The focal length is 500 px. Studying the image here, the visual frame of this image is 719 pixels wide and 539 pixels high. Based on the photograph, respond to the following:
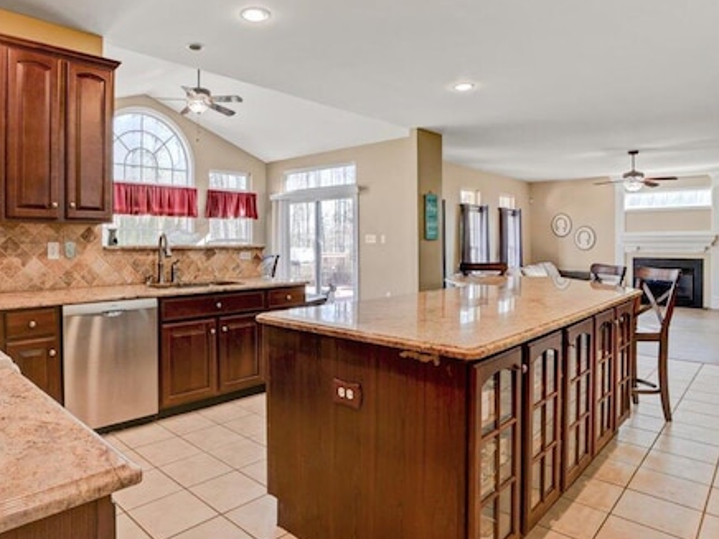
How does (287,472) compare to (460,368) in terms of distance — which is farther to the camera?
(287,472)

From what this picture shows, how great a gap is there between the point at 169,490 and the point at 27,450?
1824 mm

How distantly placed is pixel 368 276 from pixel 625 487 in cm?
471

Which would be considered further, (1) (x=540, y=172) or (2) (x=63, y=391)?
(1) (x=540, y=172)

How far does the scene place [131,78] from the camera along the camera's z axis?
5.98m

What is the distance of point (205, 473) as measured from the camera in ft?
8.72

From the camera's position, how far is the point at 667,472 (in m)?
2.91

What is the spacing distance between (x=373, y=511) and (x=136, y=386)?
1958mm

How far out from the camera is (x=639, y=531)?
2318mm

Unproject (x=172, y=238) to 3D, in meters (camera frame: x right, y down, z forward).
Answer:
(-2.91, -0.49, 7.49)

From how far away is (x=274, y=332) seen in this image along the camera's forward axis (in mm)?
2118

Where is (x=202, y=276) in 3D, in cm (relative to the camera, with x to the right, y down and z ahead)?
(-132, 5, 409)

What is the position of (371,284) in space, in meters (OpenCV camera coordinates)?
(0.15, 0.20, 7.13)

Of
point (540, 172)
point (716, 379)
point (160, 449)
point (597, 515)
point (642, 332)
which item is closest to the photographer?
point (597, 515)

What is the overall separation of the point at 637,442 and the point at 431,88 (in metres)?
3.09

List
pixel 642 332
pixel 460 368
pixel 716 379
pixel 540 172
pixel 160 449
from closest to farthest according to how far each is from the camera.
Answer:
pixel 460 368 < pixel 160 449 < pixel 642 332 < pixel 716 379 < pixel 540 172

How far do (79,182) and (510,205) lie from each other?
962cm

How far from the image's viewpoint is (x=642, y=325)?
4536mm

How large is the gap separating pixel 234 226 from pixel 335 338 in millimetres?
6876

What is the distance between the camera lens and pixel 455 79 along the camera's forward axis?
4.25 m

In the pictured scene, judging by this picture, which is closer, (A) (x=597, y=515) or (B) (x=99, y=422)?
(A) (x=597, y=515)

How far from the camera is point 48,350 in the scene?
8.85ft

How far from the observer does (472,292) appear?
127 inches
